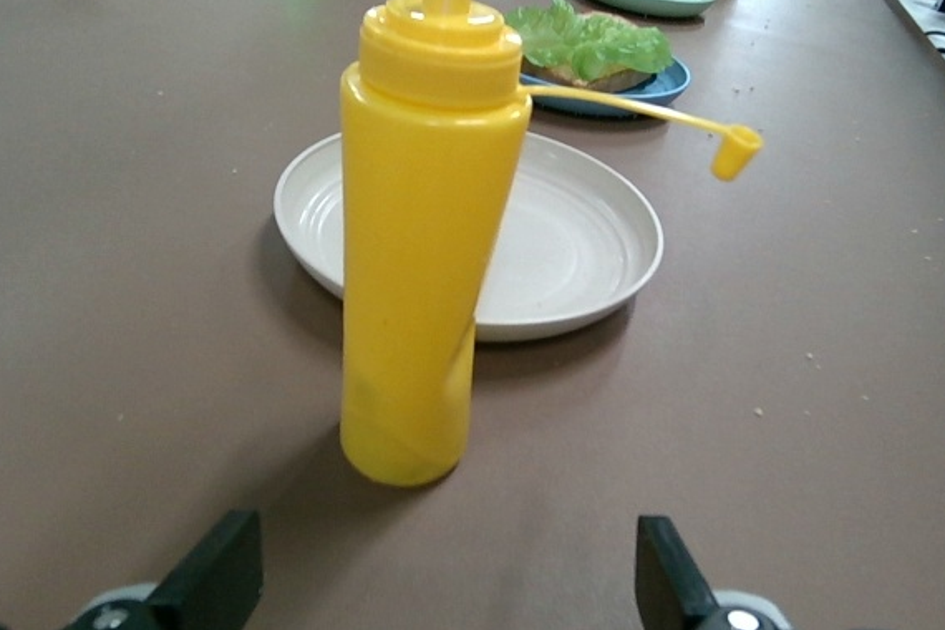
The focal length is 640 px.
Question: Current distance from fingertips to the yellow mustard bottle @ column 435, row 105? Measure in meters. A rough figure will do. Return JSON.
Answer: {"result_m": 0.10}

